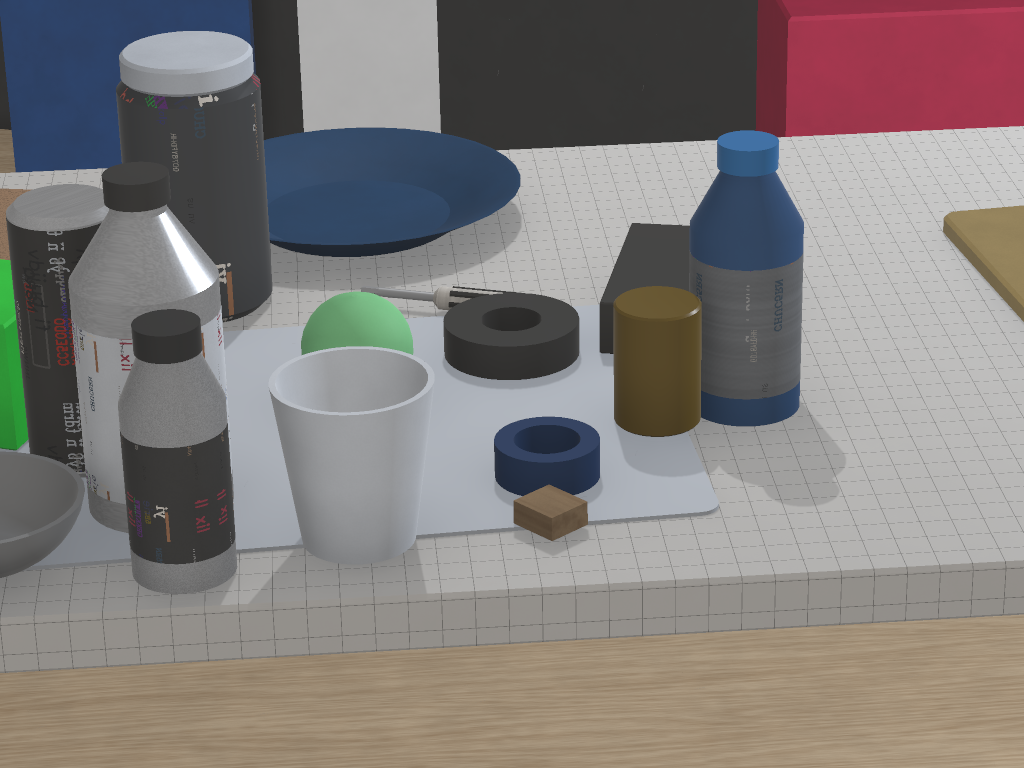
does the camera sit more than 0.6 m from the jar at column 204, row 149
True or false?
True
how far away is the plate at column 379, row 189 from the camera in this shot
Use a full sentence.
Seen from the camera, the plate at column 379, row 189 lies at a depth of 1.70 m.
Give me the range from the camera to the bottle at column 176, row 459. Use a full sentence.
The depth of the bottle at column 176, row 459 is 1.22 m.
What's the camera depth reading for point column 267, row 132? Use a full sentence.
The distance from the camera to point column 267, row 132 is 4.40 m.
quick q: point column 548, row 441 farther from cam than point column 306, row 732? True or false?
False
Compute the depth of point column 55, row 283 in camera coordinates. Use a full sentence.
Point column 55, row 283 appears at a camera distance of 1.31 m.
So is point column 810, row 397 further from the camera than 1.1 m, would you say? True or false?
True
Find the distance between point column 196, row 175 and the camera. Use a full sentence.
Measured from the camera, point column 196, row 175 is 1.49 m away.
